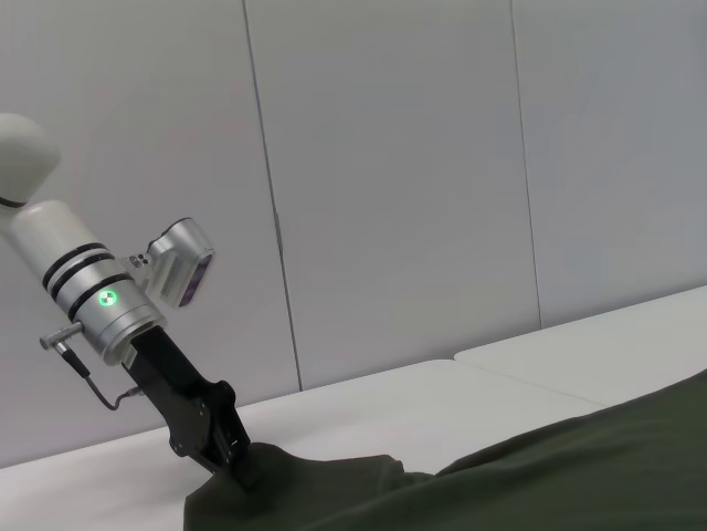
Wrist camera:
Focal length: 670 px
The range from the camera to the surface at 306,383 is 85 cm.
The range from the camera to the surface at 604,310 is 105 cm.
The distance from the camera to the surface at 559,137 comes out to 99 cm.
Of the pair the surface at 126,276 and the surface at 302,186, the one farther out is the surface at 302,186.
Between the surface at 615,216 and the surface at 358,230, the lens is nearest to the surface at 358,230.
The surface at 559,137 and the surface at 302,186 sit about 41 cm from each other.
